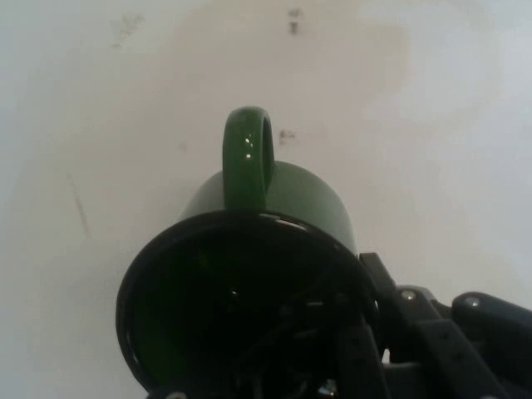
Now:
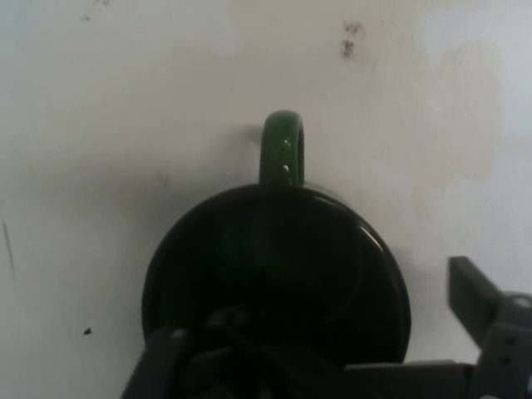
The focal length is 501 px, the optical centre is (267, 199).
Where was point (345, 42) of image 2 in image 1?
[291, 23]
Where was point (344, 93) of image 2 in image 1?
[295, 58]
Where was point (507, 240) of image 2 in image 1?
[431, 139]
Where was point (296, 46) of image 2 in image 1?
[255, 32]
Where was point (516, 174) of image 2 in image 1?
[426, 89]
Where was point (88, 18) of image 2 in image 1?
[114, 44]
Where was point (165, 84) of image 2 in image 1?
[171, 78]
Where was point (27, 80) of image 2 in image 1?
[79, 94]
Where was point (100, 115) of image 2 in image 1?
[131, 109]
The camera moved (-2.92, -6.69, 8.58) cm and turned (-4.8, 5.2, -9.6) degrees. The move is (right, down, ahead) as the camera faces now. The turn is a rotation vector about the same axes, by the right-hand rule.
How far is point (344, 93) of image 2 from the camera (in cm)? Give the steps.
Same point in image 1: (295, 58)
Lens distortion: small
With the camera's turn undone = (295, 58) rotated by (4.8, -5.2, 9.6) degrees = (277, 15)
Shift in y = 15 − 93 = -78 px
Pixels from centre = 15 − 199 = -184 px
Depth = (focal length × move down − pixels from centre × move ahead) / shift = (501 × (-6.69) − (-184) × 8.58) / (-78) = (-3351.69 − (-1578.72)) / (-78) = -1772.97 / (-78) = 22.7 cm
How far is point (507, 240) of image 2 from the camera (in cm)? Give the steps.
Same point in image 1: (431, 139)
Lens distortion: small
With the camera's turn undone = (431, 139) rotated by (4.8, -5.2, 9.6) degrees = (395, 122)
Shift in y = 122 − 240 = -118 px
Pixels from centre = 122 − 199 = -77 px
Depth = (focal length × move down − pixels from centre × move ahead) / shift = (501 × (-6.69) − (-77) × 8.58) / (-118) = (-3351.69 − (-660.66)) / (-118) = -2691.03 / (-118) = 22.8 cm
